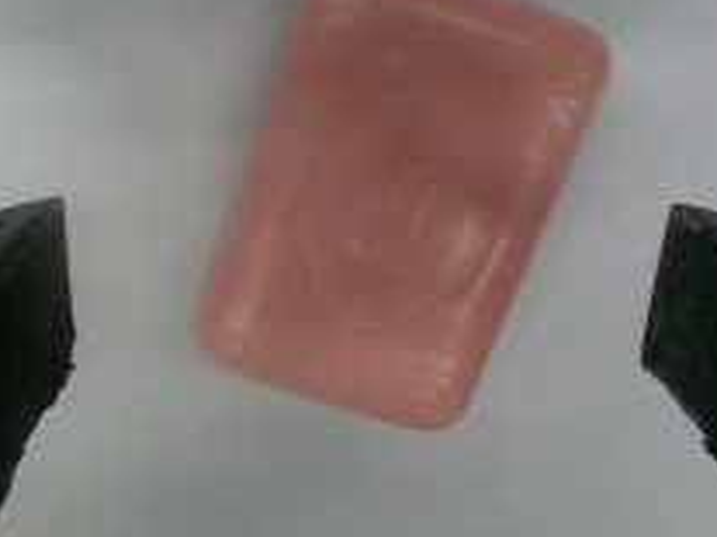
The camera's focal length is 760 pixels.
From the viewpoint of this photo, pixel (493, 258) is 5.2 in away.
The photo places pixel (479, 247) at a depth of 5.1 in.
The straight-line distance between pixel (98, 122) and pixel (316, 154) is 2.0 in.
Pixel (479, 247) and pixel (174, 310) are 2.6 in apart.
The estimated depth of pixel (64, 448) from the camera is 6.6 in.
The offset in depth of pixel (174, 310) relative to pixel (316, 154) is 1.5 in.
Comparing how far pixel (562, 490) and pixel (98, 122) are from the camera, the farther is pixel (562, 490).
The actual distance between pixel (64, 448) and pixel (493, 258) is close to 4.1 in.
